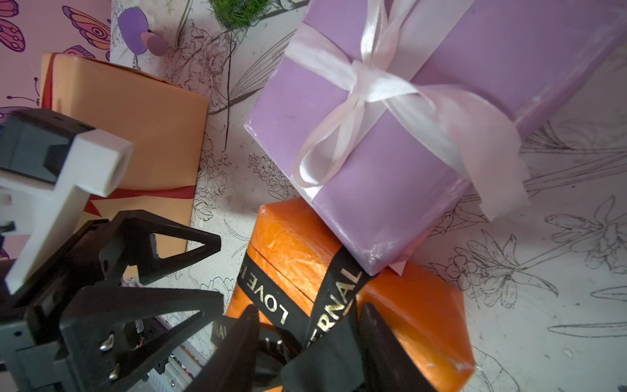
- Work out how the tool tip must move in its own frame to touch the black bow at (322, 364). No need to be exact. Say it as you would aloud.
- right by one centimetre, down by three centimetres, back by zero centimetres
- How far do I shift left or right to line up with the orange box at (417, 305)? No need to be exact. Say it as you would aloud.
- right by six centimetres
